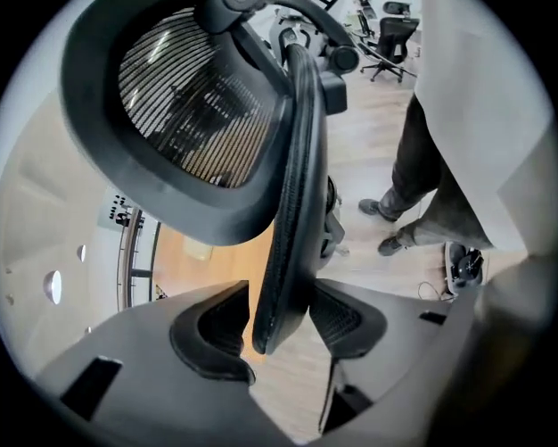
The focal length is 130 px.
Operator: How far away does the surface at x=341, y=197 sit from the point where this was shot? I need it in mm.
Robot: About 1044 mm
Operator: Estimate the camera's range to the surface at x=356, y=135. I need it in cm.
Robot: About 106.6 cm
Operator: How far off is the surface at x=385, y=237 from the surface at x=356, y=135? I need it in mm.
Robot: About 1006 mm
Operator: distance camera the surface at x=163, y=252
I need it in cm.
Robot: About 73.4 cm
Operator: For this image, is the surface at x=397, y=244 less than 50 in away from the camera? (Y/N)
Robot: Y
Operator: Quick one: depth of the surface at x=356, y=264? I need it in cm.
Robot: About 89.1 cm
